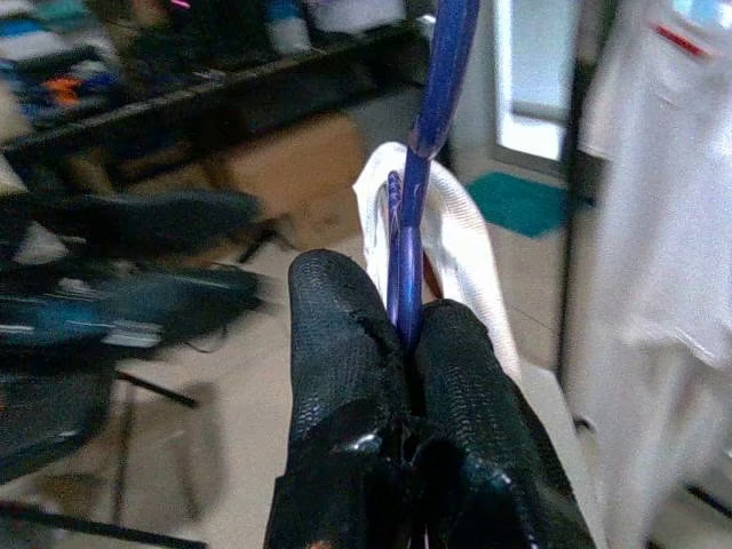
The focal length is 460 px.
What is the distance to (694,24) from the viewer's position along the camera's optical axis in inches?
17.38

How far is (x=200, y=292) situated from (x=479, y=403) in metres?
0.106

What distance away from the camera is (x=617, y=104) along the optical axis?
594mm

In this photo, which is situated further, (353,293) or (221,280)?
(221,280)

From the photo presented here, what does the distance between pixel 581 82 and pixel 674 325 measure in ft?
1.032

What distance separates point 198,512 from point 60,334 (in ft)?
3.446

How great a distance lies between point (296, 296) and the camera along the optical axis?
79 mm

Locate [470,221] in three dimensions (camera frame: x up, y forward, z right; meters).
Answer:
(0.014, 0.129, 0.029)

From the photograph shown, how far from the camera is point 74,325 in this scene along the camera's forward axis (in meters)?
0.132

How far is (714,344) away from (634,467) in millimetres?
357

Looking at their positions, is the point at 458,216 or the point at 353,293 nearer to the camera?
the point at 353,293

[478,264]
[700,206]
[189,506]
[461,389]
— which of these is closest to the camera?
[461,389]

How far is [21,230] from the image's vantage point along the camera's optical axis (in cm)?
14.7

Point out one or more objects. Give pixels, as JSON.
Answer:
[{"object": "blue plastic hanger", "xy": [427, 136]}]

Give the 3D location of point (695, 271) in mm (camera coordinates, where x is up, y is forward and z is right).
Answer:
(-1, 413, 296)

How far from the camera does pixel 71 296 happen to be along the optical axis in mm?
132

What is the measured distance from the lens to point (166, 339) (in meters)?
0.145

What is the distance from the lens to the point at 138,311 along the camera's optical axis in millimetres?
139
